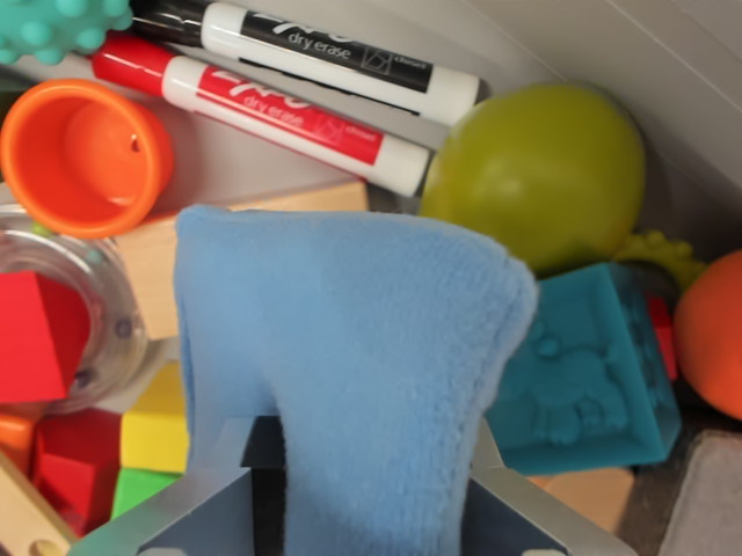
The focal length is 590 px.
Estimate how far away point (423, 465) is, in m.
0.084
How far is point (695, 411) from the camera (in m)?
0.198
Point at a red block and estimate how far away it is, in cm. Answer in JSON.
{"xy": [44, 319], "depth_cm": 20.0}
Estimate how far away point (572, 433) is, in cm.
17.2
